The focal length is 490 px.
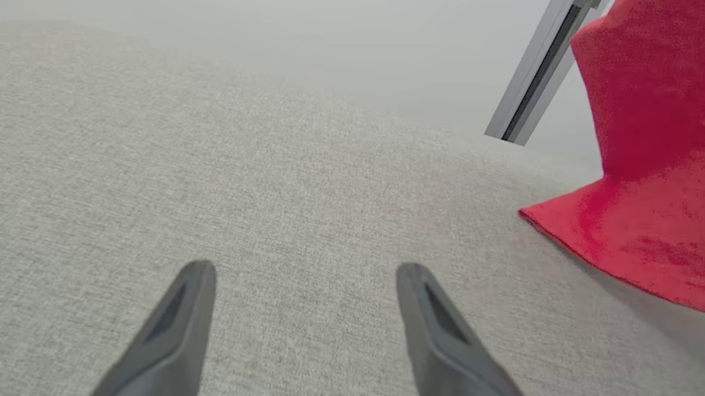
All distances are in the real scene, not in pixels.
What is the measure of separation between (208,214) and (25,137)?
11.4 cm

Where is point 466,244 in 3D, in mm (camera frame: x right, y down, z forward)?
(63, 27, 275)

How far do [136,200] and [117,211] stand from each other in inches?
0.48

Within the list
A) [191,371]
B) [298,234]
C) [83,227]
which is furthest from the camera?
[298,234]

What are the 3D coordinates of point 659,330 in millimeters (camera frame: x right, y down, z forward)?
(161, 70, 259)

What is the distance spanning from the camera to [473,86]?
0.758 meters

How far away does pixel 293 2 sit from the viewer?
708mm

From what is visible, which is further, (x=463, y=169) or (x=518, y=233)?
(x=463, y=169)

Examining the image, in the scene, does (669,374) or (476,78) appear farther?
(476,78)

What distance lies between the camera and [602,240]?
0.293 m

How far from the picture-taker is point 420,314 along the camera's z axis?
0.089 metres

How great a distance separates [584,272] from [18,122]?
33.4cm

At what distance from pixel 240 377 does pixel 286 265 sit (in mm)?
63

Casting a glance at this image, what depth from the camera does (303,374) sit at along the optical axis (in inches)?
6.98

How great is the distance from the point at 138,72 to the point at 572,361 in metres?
0.342

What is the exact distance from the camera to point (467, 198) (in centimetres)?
32.0

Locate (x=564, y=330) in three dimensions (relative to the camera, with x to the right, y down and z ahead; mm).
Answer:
(103, 65, 238)

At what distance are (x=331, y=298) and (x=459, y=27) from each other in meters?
0.599

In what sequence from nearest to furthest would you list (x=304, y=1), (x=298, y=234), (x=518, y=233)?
(x=298, y=234) < (x=518, y=233) < (x=304, y=1)

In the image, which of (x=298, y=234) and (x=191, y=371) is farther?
(x=298, y=234)

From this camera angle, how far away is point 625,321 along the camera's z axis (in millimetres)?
258

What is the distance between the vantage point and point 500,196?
339mm

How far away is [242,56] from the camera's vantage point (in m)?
0.750
